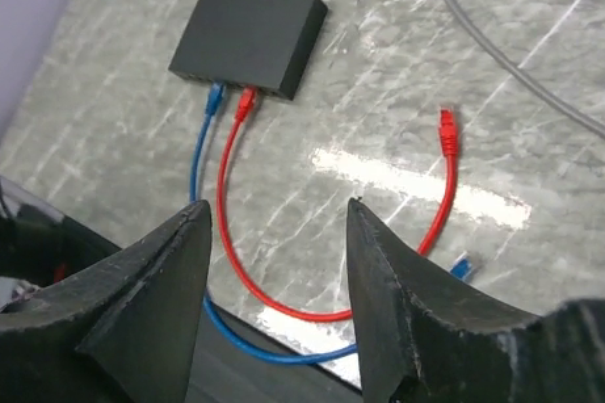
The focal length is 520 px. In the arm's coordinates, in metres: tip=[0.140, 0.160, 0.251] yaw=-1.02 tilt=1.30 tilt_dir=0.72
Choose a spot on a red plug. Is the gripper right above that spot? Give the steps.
Red plug: at (449, 133)
Spot straight below the gripper: (483, 295)
Gap right in the image: about -0.009 m
Gap up in the image: about 0.116 m
Image right, in the arm's axes = (cos(yaw), sin(yaw)) = (cos(-1.02), sin(-1.02)) = (0.523, -0.852)
Image up, in the arm's axes = (-sin(yaw), cos(yaw)) = (0.852, 0.523)
Move = gap right * image right + gap up * image up = -0.009 * (0.523, -0.852) + 0.116 * (0.852, 0.523) = (0.094, 0.068) m
Goal = tip + move = (0.140, 0.160) + (0.094, 0.068) = (0.234, 0.228) m
Distance to move = sqrt(0.094^2 + 0.068^2) = 0.116 m
Lined up (within 0.02 m)? 0.116 >= 0.02, so no
